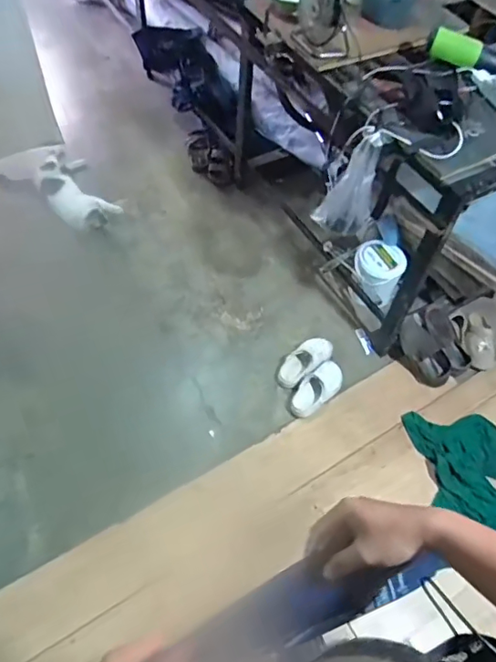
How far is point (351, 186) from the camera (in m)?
1.356
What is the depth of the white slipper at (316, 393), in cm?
177.9
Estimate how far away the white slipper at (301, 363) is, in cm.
186.4
